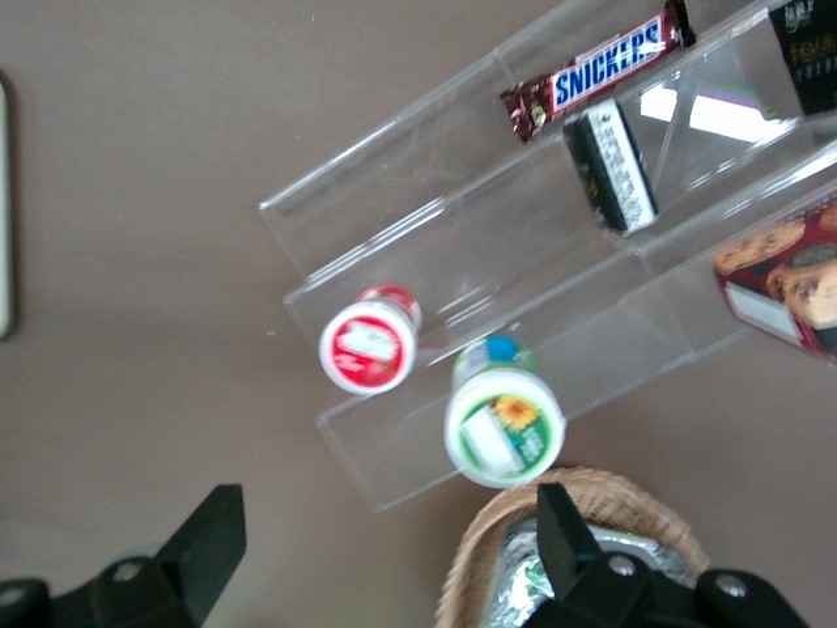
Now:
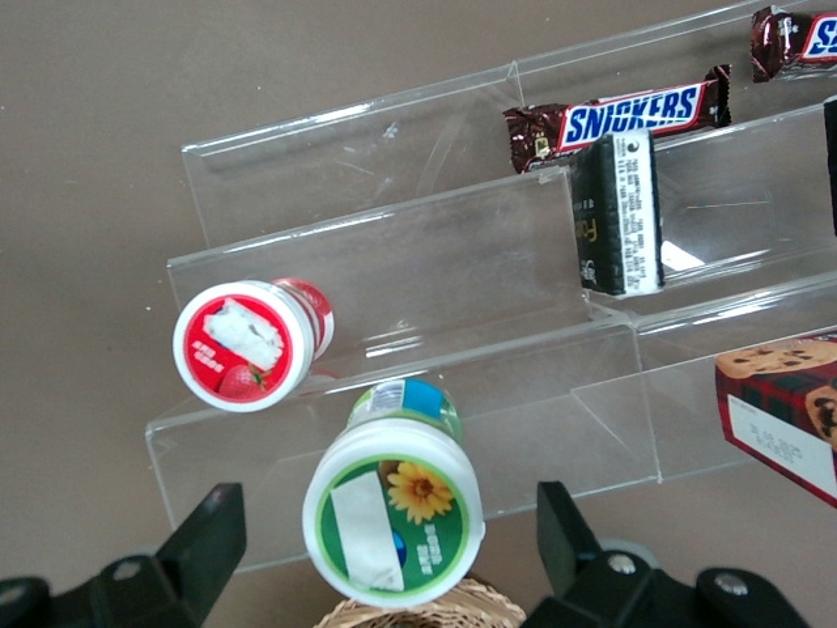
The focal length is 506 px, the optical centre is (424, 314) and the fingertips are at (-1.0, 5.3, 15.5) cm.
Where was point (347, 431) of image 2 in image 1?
[458, 386]
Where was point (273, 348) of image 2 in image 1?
[391, 344]
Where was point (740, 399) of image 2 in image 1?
[735, 285]
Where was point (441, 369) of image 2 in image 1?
[508, 323]
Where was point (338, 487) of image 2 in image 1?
[464, 422]
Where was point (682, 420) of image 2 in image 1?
[697, 308]
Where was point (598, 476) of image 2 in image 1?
[644, 367]
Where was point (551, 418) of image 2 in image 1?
[598, 333]
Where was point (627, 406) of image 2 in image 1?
[653, 309]
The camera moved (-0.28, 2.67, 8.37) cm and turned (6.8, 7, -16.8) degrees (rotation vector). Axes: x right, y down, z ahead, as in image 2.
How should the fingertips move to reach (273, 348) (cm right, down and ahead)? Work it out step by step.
Match in image 1: (391, 344)
Lens distortion: small
Without the rotation = (391, 344) rotated by (-6.8, -7, 16.8) degrees = (312, 385)
Parallax in x = 312 - 273 = 39 px
Pixels from centre = 312 - 424 = -112 px
Depth = (focal length × move right - pixels from centre × move ahead) / parallax = (506 × (-0.28) - (-112) × 8.37) / 39 = (-141.68 - (-937.44)) / 39 = 795.76 / 39 = 20.4 cm
Right of the camera = (x - centre x) × depth / focal length = (273 - 424) × 20.4 / 506 = -6.1 cm
Down from the camera = (y - centre y) × depth / focal length = (348 - 314) × 20.4 / 506 = 1.4 cm
From the fingertips = (right, down, depth) - fingertips = (-6.1, 1.4, 20.4) - (-1.0, 5.3, 15.5) = (-5.1, -3.9, 4.9) cm
Would closing now pinch that exact spot? no
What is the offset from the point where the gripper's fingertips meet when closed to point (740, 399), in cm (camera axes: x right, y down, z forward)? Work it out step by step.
Match in image 1: (735, 285)
Lens distortion: small
Without the rotation = (735, 285) rotated by (-6.8, -7, 16.8) degrees = (646, 422)
Parallax in x = 646 - 740 = -94 px
Pixels from centre = 646 - 424 = 222 px
Depth = (focal length × move right - pixels from centre × move ahead) / parallax = (506 × (-0.28) - 222 × 8.37) / (-94) = (-141.68 - 1858.14) / (-94) = -1999.82 / (-94) = 21.3 cm
Right of the camera ≈ 13.5 cm
Down from the camera ≈ 3.6 cm
From the fingertips = (right, down, depth) - fingertips = (13.5, 3.6, 21.3) - (-1.0, 5.3, 15.5) = (14.5, -1.7, 5.8) cm
Would closing now pinch that exact spot? no
